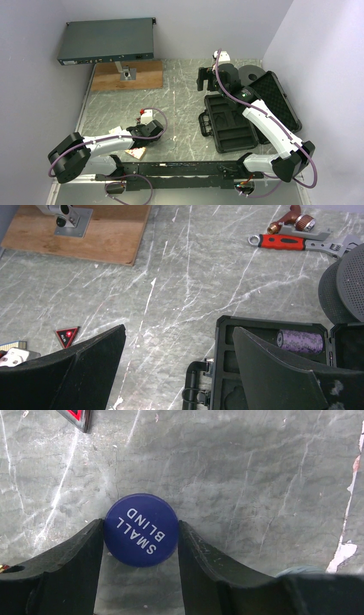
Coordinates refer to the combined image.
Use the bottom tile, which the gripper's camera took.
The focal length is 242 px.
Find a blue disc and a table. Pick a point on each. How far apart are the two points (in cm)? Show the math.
Blue disc: pixel (141, 530), depth ~ 14.6 cm
Table: pixel (261, 445), depth ~ 14.5 cm
Gap across the image ~ 8.9 cm
Depth gap = 14.6 - 14.5 = 0.1 cm
Straight-line distance = sqrt(gap across the image**2 + depth gap**2) = sqrt(8.9**2 + 0.1**2) = 8.9 cm
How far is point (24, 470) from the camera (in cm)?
14.7
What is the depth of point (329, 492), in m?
0.150
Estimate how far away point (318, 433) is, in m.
0.143
